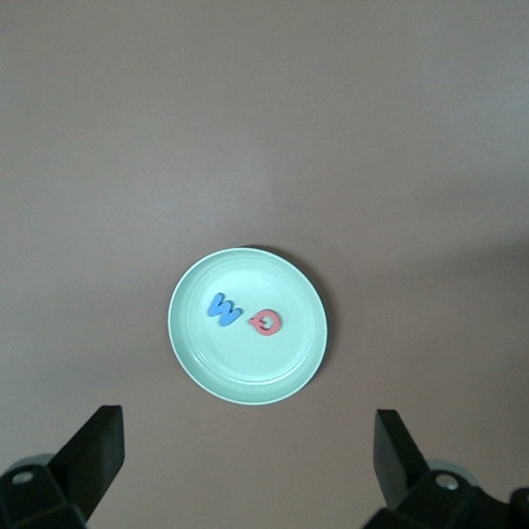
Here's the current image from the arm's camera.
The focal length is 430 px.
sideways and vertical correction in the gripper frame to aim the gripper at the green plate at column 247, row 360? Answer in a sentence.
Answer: The alignment correction needed for the green plate at column 247, row 360 in the gripper's own frame is 2.8 cm to the left and 8.9 cm down.
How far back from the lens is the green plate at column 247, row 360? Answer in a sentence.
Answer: Its depth is about 55.0 cm.
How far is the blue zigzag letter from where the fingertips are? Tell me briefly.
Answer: roughly 38.2 cm
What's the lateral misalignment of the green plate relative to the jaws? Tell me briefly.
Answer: Roughly 2.8 cm to the left for the green plate.
